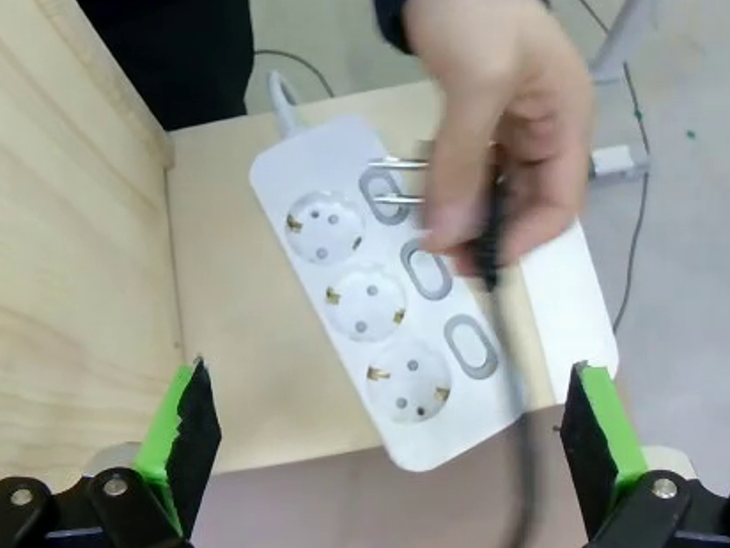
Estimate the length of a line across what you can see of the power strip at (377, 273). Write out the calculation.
Physical size ≈ 17.6 cm
Edges: (301, 129), (470, 447)
Size in pixels = √((470 − 301)² + (447 − 129)²) = 360 px
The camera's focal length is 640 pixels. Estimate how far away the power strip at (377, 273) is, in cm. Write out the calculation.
Distance = focal length × physical size ÷ size in pixels = 640 × 17.6 ÷ 360 = 31.3 cm
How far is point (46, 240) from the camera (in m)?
0.193
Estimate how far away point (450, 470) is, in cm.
35.1
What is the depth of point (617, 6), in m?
1.549
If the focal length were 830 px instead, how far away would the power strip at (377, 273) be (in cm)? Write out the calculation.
Distance = focal length × physical size ÷ size in pixels = 830 × 17.6 ÷ 360 = 40.6 cm
